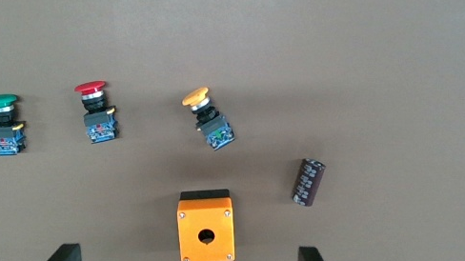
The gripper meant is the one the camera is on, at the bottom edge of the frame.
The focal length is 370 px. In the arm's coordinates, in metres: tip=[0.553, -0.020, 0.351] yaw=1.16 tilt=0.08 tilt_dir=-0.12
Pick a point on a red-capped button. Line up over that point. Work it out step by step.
Red-capped button: at (91, 87)
Going straight down, the gripper lands at: (201, 119)
Offset right in the picture: about -0.139 m
Offset up in the picture: about 0.047 m
Picture right, in the arm's axes = (cos(yaw), sin(yaw)) = (cos(1.16), sin(1.16)) = (0.399, 0.917)
Picture up, in the arm's axes = (-sin(yaw), cos(yaw)) = (-0.917, 0.399)
Move = offset right * picture right + offset up * picture up = -0.139 * (0.399, 0.917) + 0.047 * (-0.917, 0.399) = (-0.099, -0.109) m
Goal = tip + move = (0.553, -0.020) + (-0.099, -0.109) = (0.454, -0.129) m
Distance to move = sqrt((-0.099)^2 + (-0.109)^2) = 0.147 m
Lined up already (within 0.02 m)? 0.147 >= 0.02, so no
